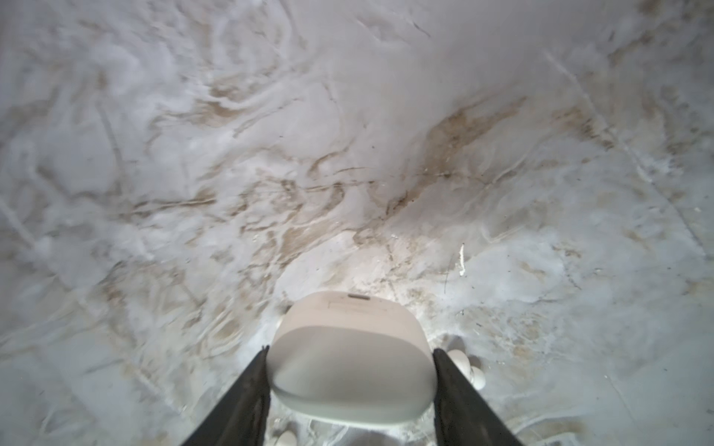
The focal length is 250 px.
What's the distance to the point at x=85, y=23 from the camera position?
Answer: Depth: 18.7 centimeters.
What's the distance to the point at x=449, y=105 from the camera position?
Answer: Depth: 15.1 centimeters.
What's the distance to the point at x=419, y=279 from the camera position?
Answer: Depth: 16.7 centimeters.
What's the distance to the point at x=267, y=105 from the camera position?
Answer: Depth: 17.1 centimeters.
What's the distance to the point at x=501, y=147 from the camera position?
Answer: Depth: 14.9 centimeters.
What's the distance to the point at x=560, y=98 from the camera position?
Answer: Depth: 14.1 centimeters.
